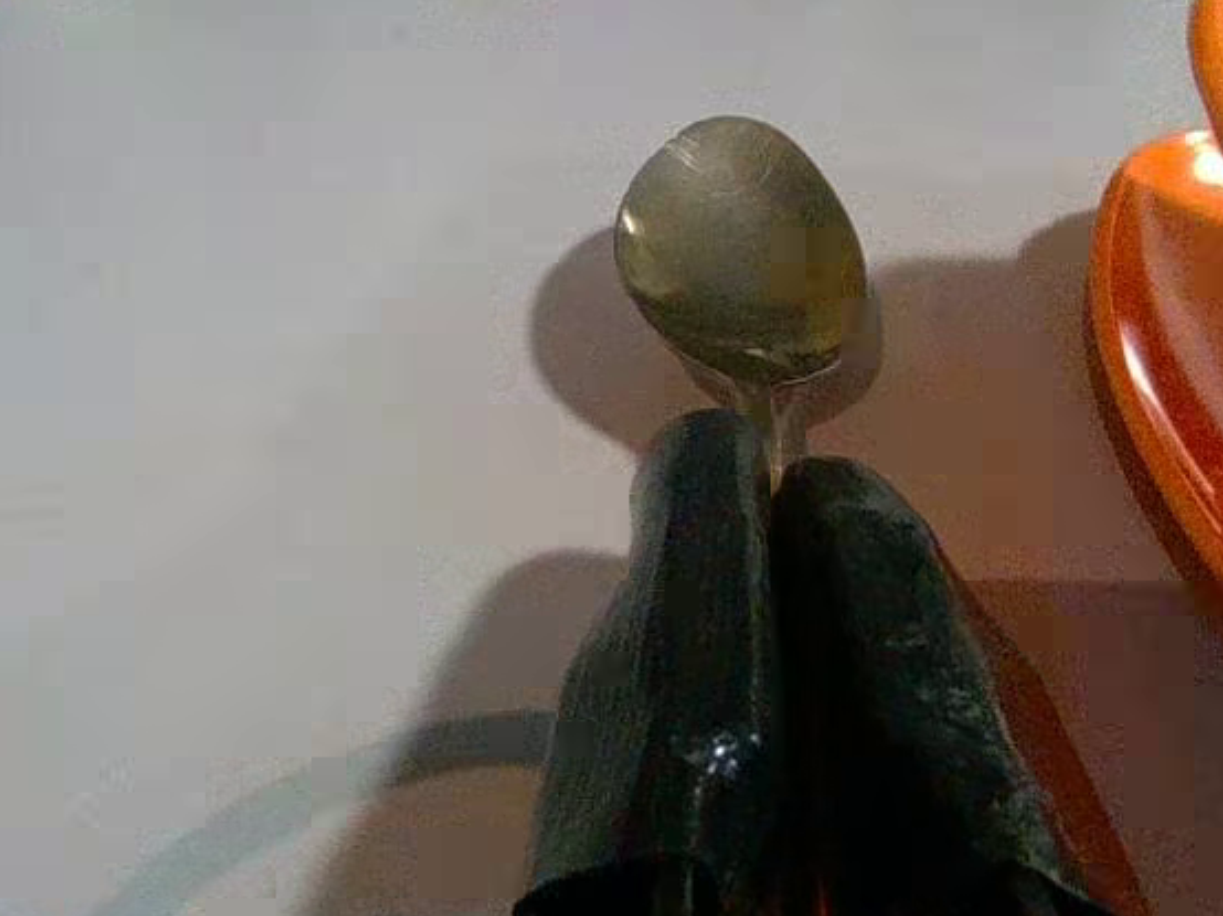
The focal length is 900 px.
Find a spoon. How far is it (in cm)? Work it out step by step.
Location: (740, 263)
Opposite edges: (659, 151), (830, 370)
Size in pixels = √((830 - 659)² + (370 - 151)²) = 278 px
True size ≈ 4.3 cm
Depth = focal length · true size / size in pixels = 900 · 4.3 / 278 = 13.9 cm
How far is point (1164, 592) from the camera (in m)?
0.117
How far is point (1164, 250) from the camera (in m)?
0.157
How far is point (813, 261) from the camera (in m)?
0.134
